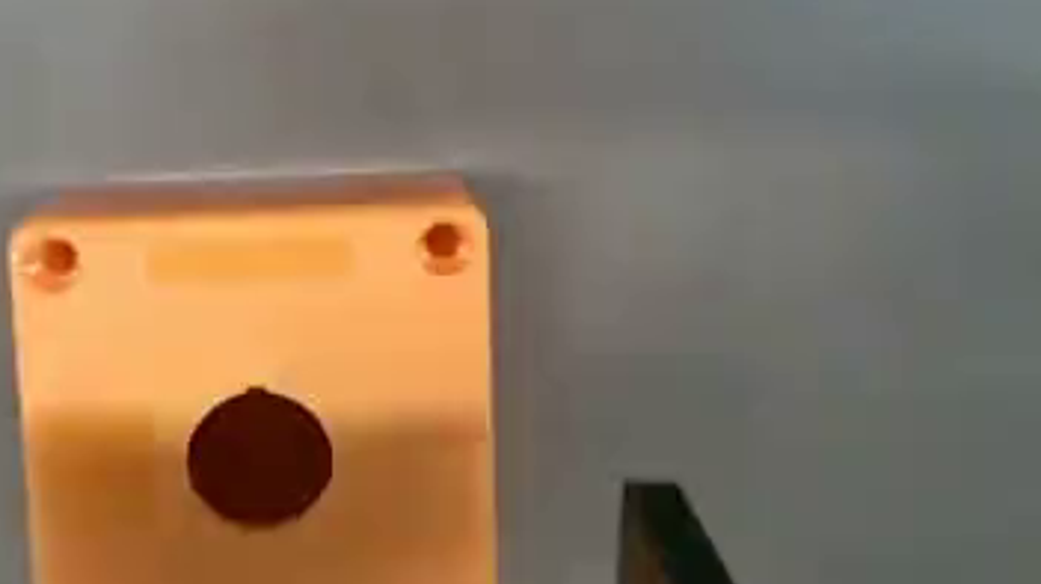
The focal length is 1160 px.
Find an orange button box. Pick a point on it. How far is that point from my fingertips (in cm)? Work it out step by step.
Where the fingertips would meet: at (288, 499), depth ~ 15.6 cm
Orange button box: at (250, 440), depth ~ 17.5 cm
Forward = object depth - fingertip depth = 17.5 - 15.6 = 1.9 cm
Right of the fingertips ~ -0.7 cm
Down from the fingertips ~ -0.3 cm
Distance = sqrt(forward**2 + right**2 + down**2) = sqrt(1.9**2 + (-0.7)**2 + (-0.3)**2) = 2.0 cm
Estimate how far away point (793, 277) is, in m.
0.200
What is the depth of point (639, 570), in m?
0.128
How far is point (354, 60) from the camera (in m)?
0.194
